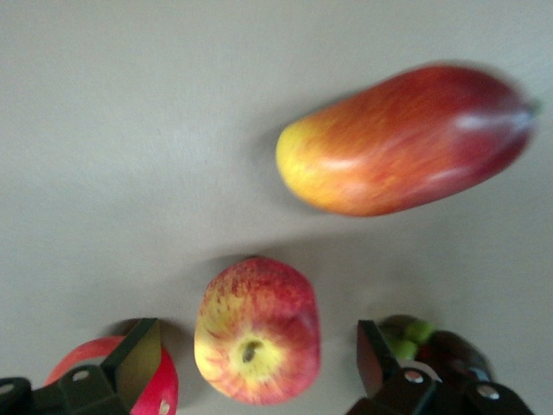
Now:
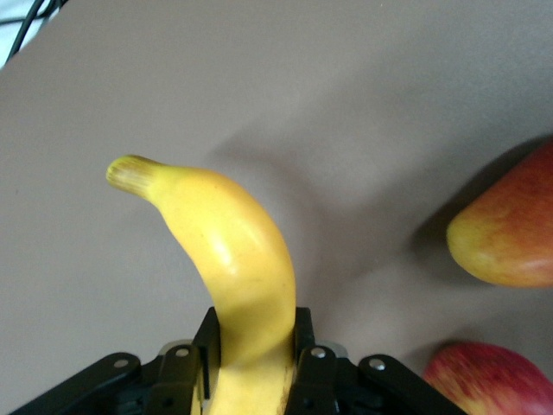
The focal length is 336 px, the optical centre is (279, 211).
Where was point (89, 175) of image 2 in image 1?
out of view
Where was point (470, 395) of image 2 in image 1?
[235, 292]
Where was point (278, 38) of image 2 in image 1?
out of view
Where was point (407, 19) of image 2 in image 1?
out of view
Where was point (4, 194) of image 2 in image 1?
out of view
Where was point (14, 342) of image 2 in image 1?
out of view
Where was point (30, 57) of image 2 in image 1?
out of view
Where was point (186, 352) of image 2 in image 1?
on the gripper
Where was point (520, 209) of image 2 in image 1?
[344, 121]
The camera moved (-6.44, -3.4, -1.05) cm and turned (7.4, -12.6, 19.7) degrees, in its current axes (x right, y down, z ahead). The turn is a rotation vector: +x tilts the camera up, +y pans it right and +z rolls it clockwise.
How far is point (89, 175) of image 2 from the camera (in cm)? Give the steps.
Same point in image 1: out of view, so can't triangulate
Estimated depth ≈ 25.6 cm
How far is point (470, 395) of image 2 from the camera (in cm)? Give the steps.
Same point in image 1: (235, 292)
Lens distortion: small
Without the rotation = (235, 292) rotated by (-7.4, 12.6, -19.7) degrees = (347, 337)
Parallax in x = 347 - 470 = -123 px
Pixels from centre = 347 - 279 = 68 px
Depth = (focal length × move right - pixels from centre × move ahead) / parallax = (336 × (-6.44) - 68 × (-1.05)) / (-123) = (-2163.84 - (-71.4)) / (-123) = -2092.44 / (-123) = 17.0 cm
